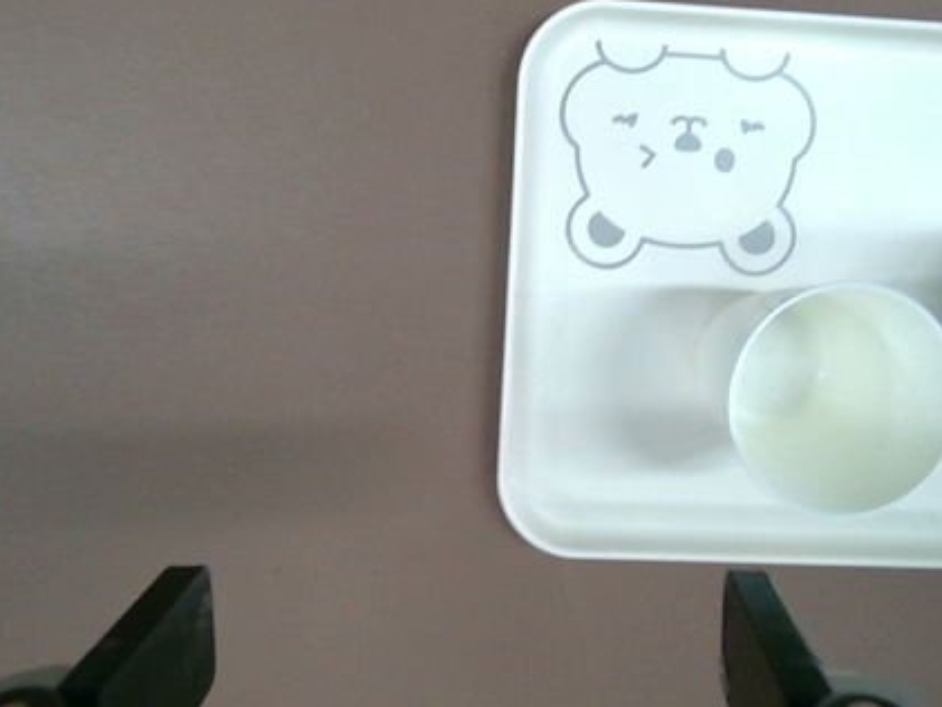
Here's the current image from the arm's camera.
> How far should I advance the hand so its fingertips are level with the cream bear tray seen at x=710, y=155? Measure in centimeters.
Around 19.5 centimeters to go.
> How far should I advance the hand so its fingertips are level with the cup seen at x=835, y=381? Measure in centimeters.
Around 19.3 centimeters to go.
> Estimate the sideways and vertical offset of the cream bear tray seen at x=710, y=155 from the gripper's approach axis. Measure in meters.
Shift 0.086 meters to the right and 0.100 meters up.
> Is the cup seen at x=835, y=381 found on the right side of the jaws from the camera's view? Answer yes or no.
Yes
